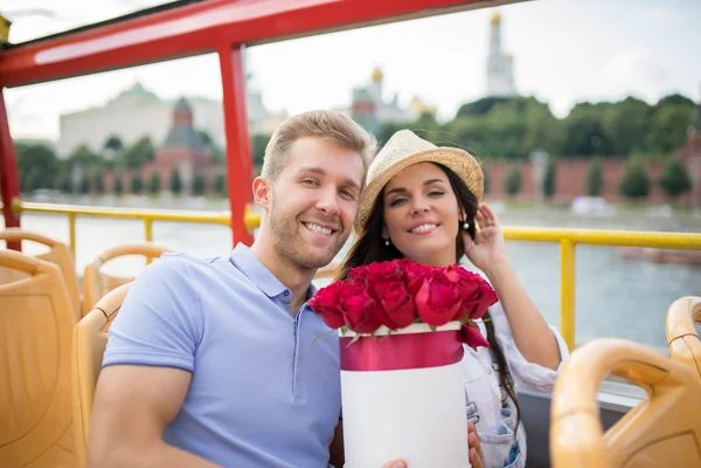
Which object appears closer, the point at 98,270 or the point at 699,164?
the point at 98,270

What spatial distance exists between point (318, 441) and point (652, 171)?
61483mm

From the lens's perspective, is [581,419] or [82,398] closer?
[581,419]

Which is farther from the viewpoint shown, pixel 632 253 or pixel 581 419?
pixel 632 253

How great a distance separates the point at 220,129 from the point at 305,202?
200 centimetres

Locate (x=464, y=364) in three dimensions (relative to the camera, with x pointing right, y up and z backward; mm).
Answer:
(270, -309, -1446)

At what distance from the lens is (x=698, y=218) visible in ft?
204

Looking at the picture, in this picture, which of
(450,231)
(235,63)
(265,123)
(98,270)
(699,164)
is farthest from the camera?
(265,123)

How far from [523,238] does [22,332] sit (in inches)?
63.7

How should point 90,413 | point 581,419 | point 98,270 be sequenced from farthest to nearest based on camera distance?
point 98,270
point 90,413
point 581,419

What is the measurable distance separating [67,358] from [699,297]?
1669 millimetres

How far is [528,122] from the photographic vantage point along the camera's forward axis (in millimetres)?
60281

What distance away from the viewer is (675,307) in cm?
117

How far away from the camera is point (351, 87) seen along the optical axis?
224ft

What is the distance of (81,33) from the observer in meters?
3.54

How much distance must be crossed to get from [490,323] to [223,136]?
1.92 meters

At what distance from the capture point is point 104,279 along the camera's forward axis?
2266mm

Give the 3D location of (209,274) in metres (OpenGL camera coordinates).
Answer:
(-0.28, -0.08, -1.22)

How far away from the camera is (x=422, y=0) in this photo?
221 cm

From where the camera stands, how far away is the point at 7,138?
4.41 m

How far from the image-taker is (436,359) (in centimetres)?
93

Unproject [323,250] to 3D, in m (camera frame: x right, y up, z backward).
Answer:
(-0.06, -0.04, -1.30)

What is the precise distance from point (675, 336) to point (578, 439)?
63 centimetres
